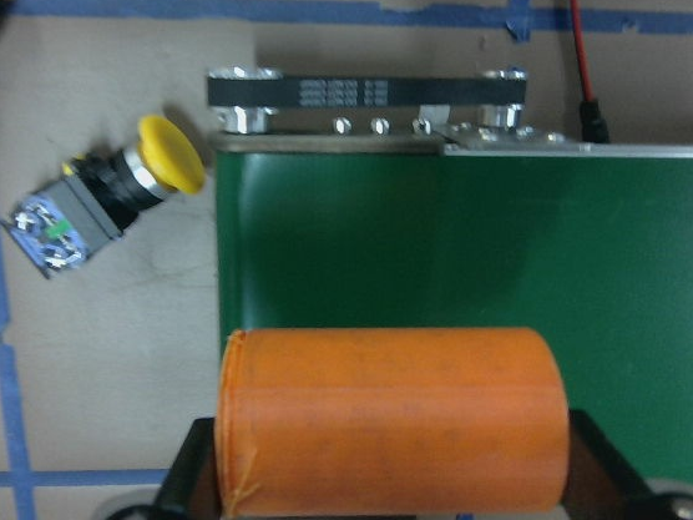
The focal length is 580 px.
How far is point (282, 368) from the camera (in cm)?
13.2
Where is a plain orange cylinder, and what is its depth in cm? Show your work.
Pixel: (340, 420)
Edge pixels: (215, 423), (567, 418)
Span in pixels = sqrt((567 - 215)**2 + (423 - 418)**2) = 352 px
True span ~ 7.9 cm
Distance from the camera = focal length * true span / span in pixels = 580 * 7.9 / 352 = 13.0 cm
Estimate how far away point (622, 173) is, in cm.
20.6
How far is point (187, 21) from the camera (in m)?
0.25
